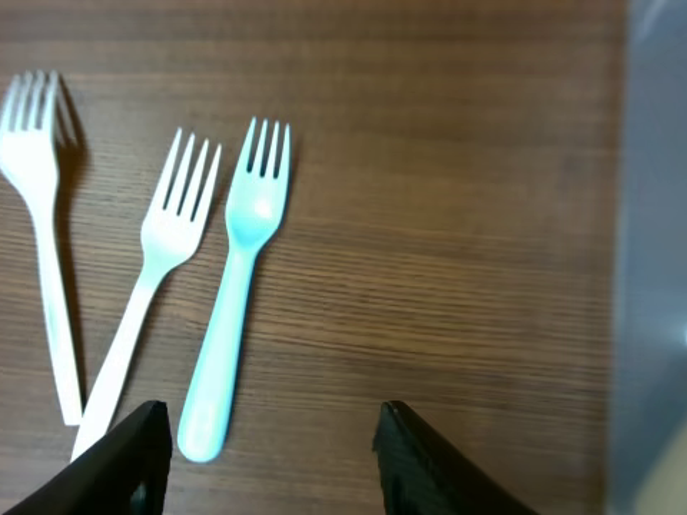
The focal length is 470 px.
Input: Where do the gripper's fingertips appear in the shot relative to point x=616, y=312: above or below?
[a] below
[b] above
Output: [a]
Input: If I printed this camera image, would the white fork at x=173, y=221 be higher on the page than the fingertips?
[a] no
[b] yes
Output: [b]
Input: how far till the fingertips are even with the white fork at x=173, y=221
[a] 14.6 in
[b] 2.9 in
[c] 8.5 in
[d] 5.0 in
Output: [d]
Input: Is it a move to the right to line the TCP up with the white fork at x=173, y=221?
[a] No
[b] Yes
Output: [a]
